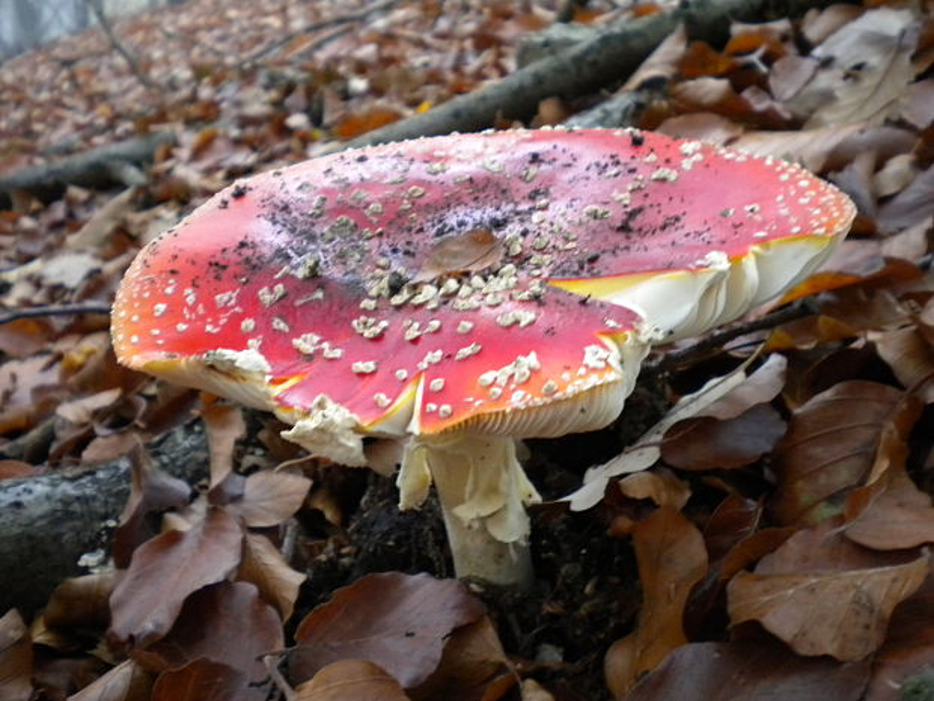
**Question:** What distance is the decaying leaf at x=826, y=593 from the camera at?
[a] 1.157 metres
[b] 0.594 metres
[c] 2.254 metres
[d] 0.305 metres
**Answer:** [d] 0.305 metres

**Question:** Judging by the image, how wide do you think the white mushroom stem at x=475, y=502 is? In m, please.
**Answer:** 0.025 metres

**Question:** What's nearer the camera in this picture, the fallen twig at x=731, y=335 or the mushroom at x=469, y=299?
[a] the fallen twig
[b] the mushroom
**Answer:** [b] the mushroom

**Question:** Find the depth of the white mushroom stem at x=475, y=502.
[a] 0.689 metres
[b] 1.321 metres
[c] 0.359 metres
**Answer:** [c] 0.359 metres

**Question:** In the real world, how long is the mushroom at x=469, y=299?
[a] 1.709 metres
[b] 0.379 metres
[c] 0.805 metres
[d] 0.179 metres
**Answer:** [d] 0.179 metres

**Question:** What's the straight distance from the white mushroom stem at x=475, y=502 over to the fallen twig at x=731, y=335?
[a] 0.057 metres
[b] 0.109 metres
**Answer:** [b] 0.109 metres

